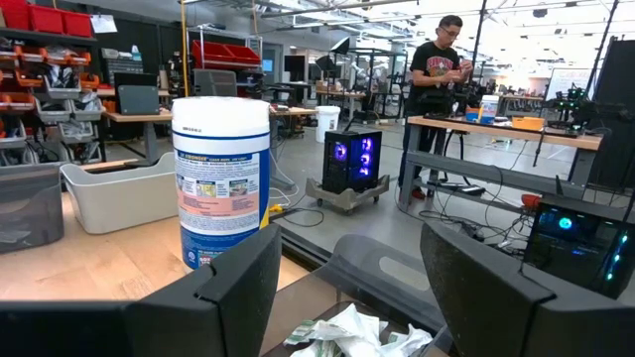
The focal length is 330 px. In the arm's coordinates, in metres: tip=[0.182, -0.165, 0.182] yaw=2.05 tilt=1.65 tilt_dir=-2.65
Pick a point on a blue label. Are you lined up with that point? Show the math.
Blue label: pixel (220, 178)
Going straight down, the gripper lands: below the image
Offset right in the image ~ -0.113 m
Offset up in the image ~ 0.233 m
Image right, in the arm's axes = (cos(yaw), sin(yaw)) = (cos(2.05), sin(2.05)) = (-0.461, 0.887)
Image up, in the arm's axes = (-sin(yaw), cos(yaw)) = (-0.887, -0.461)
Move = offset right * image right + offset up * image up = -0.113 * (-0.461, 0.887) + 0.233 * (-0.887, -0.461) = (-0.155, -0.208) m
New position = tip + move = (0.182, -0.165) + (-0.155, -0.208) = (0.027, -0.373) m
Distance to move = sqrt((-0.155)**2 + (-0.208)**2) = 0.259 m
Lined up (within 0.02 m)? 0.259 >= 0.02, so no
